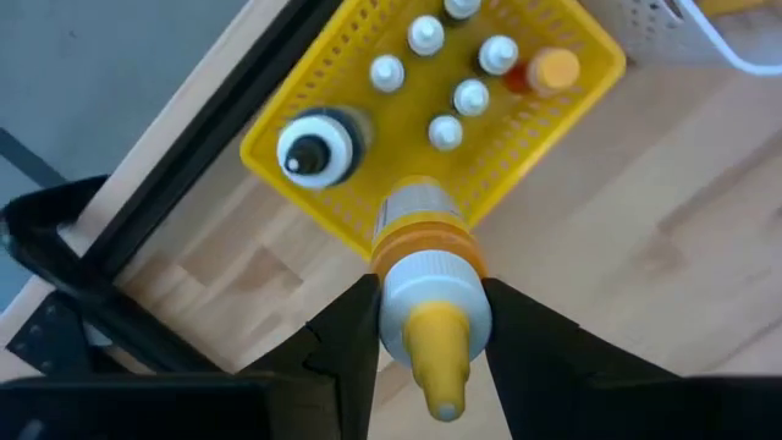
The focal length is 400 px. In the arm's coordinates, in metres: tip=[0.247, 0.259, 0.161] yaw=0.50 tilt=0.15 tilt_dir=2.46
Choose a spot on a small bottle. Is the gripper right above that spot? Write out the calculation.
Small bottle: at (422, 287)
Spot straight below the gripper: (431, 292)
Error right in the image ≈ -0.002 m
Error up in the image ≈ 0.008 m
Image right, in the arm's axes = (cos(yaw), sin(yaw)) = (cos(0.50), sin(0.50)) = (0.878, 0.479)
Image up, in the arm's axes = (-sin(yaw), cos(yaw)) = (-0.479, 0.878)
Move = error right · image right + error up · image up = -0.002 · (0.878, 0.479) + 0.008 · (-0.479, 0.878) = (-0.006, 0.006) m
Goal = tip + move = (0.247, 0.259) + (-0.006, 0.006) = (0.241, 0.265) m
Distance to move = √((-0.006)² + 0.006²) = 0.008 m
Lined up (within 0.02 m)? 0.008 < 0.02, so yes
